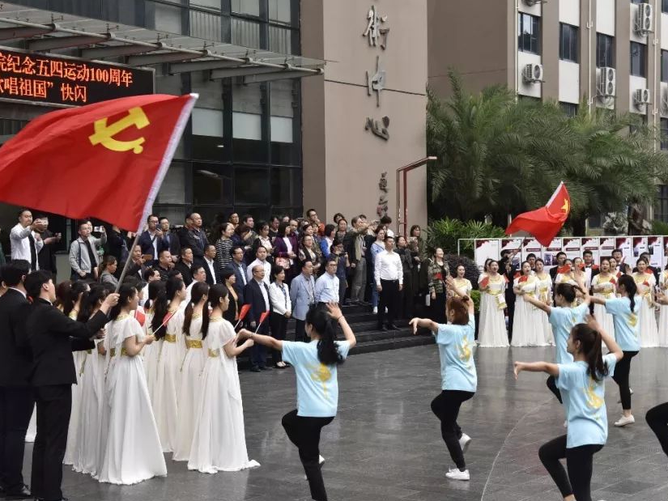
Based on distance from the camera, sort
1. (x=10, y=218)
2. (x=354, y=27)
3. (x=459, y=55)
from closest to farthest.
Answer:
(x=10, y=218)
(x=354, y=27)
(x=459, y=55)

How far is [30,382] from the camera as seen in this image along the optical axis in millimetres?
8974

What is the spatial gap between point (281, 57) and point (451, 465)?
1422 cm

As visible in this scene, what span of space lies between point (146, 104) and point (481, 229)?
1786 centimetres

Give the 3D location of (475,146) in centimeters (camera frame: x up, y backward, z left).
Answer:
(286, -2977, -388)

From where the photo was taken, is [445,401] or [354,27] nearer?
[445,401]

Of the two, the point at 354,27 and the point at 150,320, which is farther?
the point at 354,27

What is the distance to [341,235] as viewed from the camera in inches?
861

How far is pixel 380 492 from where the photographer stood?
9.42 m

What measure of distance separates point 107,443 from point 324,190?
16613 millimetres

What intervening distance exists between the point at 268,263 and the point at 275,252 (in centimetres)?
135

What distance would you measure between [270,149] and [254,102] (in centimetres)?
121

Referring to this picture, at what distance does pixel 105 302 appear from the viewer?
27.9 ft

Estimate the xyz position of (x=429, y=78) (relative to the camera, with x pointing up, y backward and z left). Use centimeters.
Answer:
(590, -3736, -328)

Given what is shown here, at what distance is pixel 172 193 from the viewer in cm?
2335

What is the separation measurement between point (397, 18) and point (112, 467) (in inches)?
801

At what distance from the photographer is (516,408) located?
14.0 m

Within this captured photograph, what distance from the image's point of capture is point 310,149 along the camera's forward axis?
26.5 m

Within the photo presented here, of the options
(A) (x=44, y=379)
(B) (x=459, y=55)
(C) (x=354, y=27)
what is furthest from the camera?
(B) (x=459, y=55)

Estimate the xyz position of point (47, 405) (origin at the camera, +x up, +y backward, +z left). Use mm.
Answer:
(-1254, -8704, 2324)

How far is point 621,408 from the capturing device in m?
13.7

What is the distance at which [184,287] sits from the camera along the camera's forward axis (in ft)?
36.6
